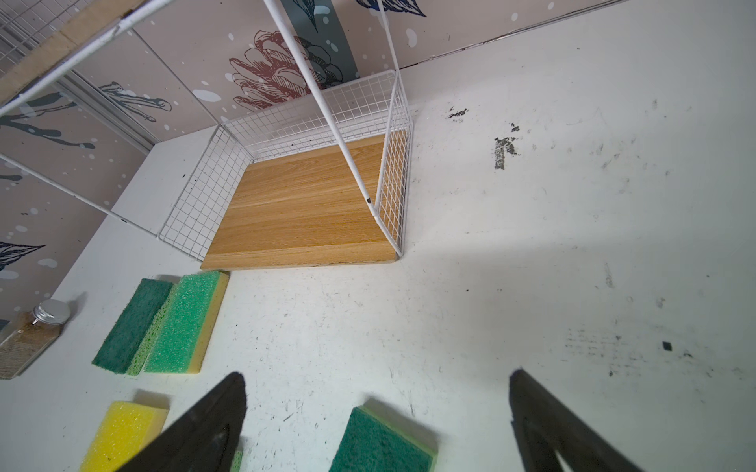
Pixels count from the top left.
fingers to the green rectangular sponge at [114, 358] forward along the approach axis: 18.0 centimetres.
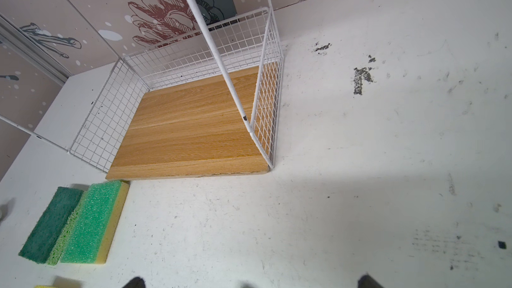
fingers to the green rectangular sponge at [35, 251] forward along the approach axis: 18.6 centimetres.
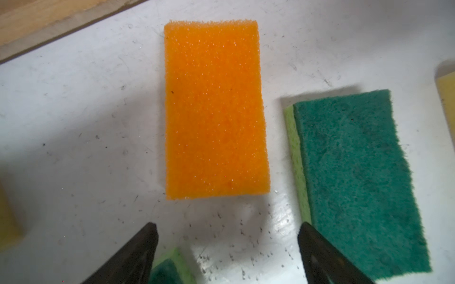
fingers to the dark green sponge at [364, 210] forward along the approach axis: 1.1 centimetres.
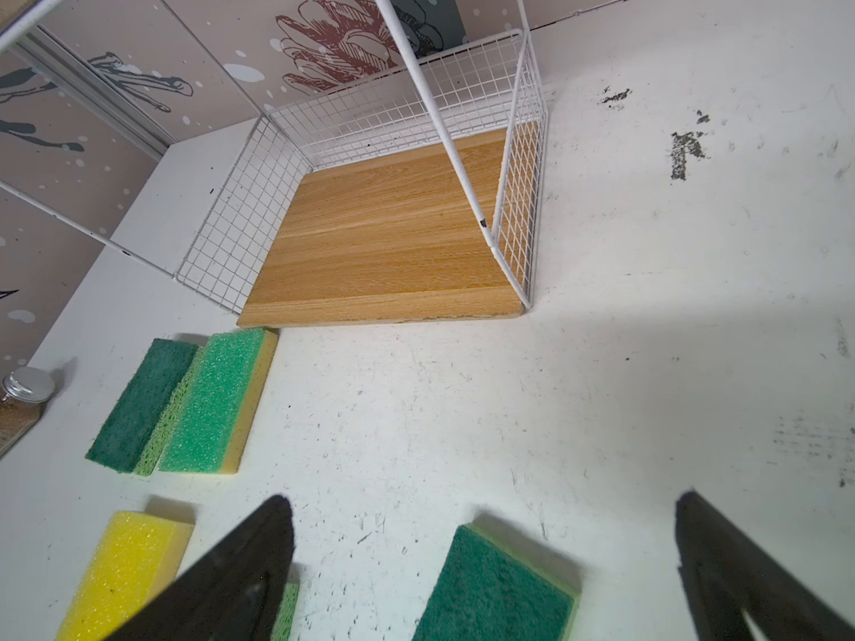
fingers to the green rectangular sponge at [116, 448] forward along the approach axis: 19.5 centimetres.
